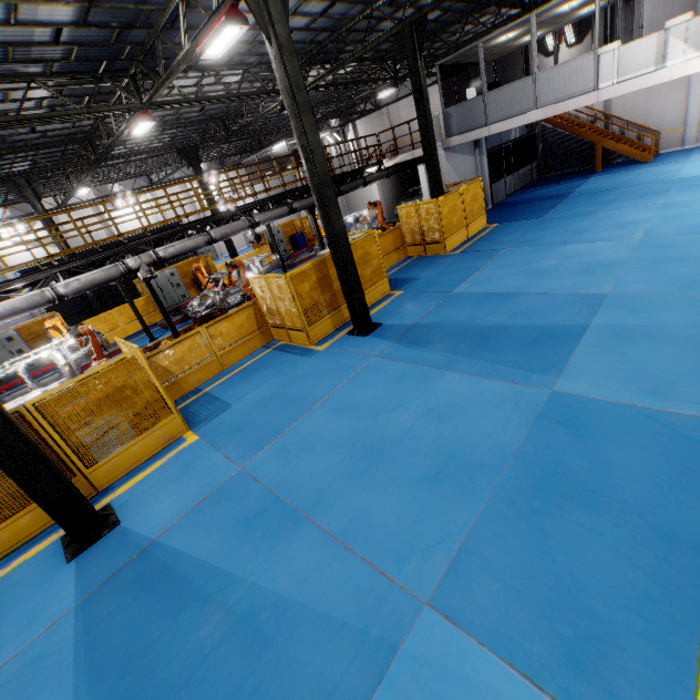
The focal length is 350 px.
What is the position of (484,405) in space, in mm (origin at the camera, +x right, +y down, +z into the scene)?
(2331, 968, 6152)

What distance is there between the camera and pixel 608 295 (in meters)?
8.22

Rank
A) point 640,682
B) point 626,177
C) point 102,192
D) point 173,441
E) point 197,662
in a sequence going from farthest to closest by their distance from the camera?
point 102,192, point 626,177, point 173,441, point 197,662, point 640,682

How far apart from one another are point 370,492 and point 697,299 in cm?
757

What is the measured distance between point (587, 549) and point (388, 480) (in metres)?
2.50

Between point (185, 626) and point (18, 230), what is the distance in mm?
34175

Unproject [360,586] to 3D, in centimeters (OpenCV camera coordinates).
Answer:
(12, 272, 410)

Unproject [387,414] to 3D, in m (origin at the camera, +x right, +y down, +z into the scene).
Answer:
(0.70, 1.22, 6.70)

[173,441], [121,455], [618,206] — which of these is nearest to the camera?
[121,455]

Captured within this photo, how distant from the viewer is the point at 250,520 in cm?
541

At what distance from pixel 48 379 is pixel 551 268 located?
18.7 meters

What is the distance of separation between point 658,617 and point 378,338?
7347 millimetres

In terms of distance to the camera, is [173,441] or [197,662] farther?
[173,441]

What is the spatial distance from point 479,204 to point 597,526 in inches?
619

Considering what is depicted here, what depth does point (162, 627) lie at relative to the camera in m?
4.35

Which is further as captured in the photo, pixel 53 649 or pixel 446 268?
pixel 446 268

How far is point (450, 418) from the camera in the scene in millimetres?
6129

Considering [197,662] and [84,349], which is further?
[84,349]

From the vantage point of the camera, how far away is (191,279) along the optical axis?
878 inches

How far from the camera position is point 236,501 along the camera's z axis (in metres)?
5.85

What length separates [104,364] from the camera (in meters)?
6.94

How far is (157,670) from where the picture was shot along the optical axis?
3933mm

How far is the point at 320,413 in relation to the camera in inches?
289
